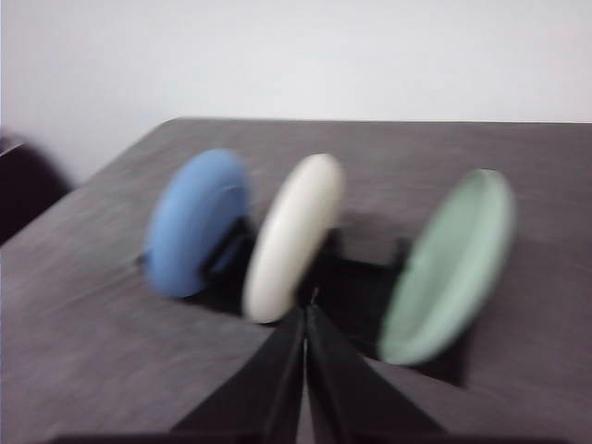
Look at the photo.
The camera sees the spot at [404, 138] at a depth of 0.751 m.
Of the spot at [247, 93] and the spot at [184, 414], the one sitting further away is the spot at [247, 93].
From the spot at [247, 93] to the spot at [404, 138] it is 0.385 m.
Relative to the camera, the spot at [160, 114] is deeper than the spot at [146, 160] by 0.160 m.
The Euclidean distance from the spot at [43, 178] to the spot at [146, 160] measures 0.960 m.
The distance separating the spot at [160, 114] and the spot at [470, 139] is roughly 0.800 m.
Seen from the camera, the spot at [43, 178] lies at a depth of 1.654 m.
